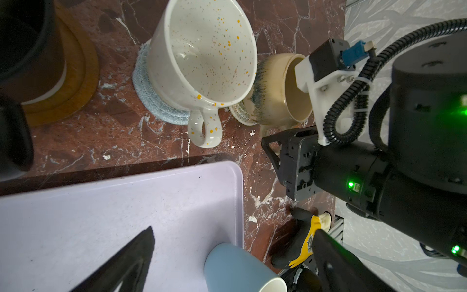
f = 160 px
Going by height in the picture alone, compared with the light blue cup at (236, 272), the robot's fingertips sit higher.
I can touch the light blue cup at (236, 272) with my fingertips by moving 0.6 cm to the right, 14.5 cm down and 6.0 cm forward.
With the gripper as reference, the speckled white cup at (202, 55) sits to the left.
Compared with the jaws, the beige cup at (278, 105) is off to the right.
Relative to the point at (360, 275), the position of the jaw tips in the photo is higher.
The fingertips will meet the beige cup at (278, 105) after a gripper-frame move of 6.0 cm to the right, 3.6 cm up and 14.6 cm forward.
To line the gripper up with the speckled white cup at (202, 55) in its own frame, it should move 3.8 cm to the left and 9.0 cm up.
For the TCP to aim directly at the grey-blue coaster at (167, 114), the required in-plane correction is 8.0 cm to the left and 2.8 cm up.
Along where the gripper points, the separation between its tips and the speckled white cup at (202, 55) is 18.3 cm.
